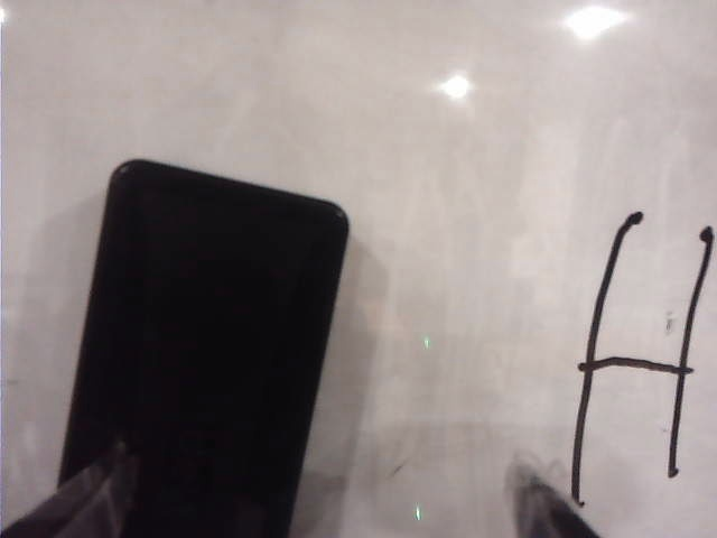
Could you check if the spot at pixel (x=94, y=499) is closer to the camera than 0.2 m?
yes
